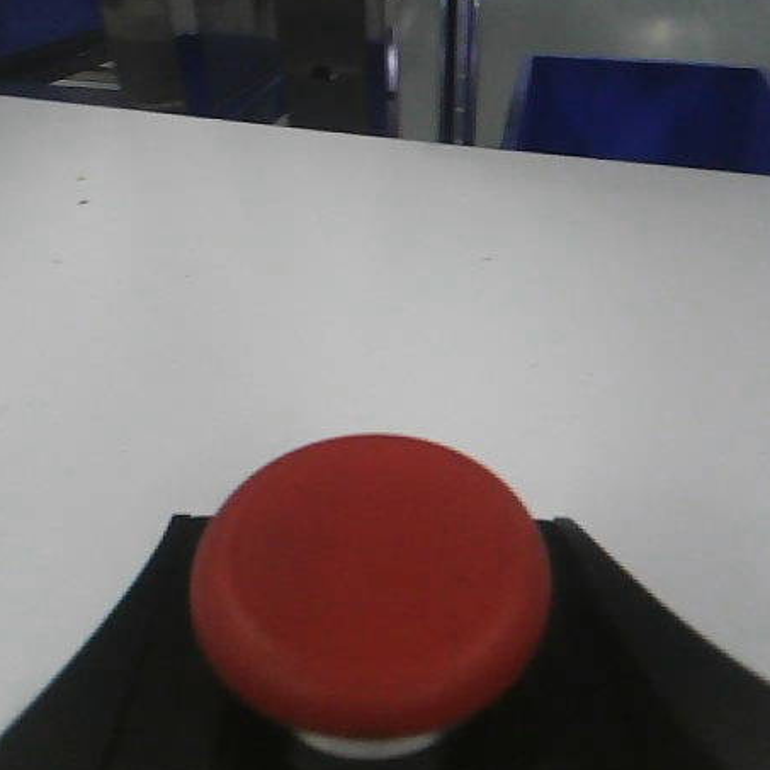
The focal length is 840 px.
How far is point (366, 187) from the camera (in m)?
0.273
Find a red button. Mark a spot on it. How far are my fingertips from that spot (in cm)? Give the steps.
Where the fingertips would meet: at (374, 565), depth: about 12.0 cm
Red button: at (369, 578), depth: about 9.0 cm
Ahead = object depth - fingertip depth = 9.0 - 12.0 = -3.0 cm
Right of the fingertips: about -0.1 cm
Down from the fingertips: about -0.6 cm
Total distance = sqrt(ahead^2 + right^2 + down^2) = sqrt((-3.0)^2 + (-0.1)^2 + (-0.6)^2) = 3.1 cm
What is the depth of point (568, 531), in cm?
11.3
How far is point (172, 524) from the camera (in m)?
0.111
